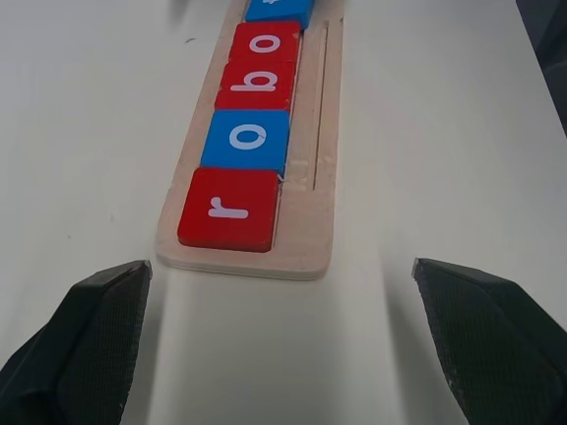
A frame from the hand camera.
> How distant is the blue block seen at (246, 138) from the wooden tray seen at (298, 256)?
5 centimeters
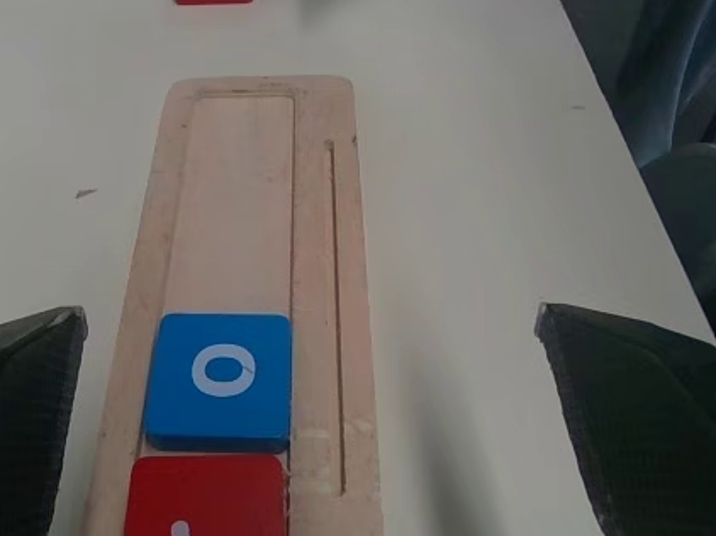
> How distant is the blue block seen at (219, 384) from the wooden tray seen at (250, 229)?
5 centimeters
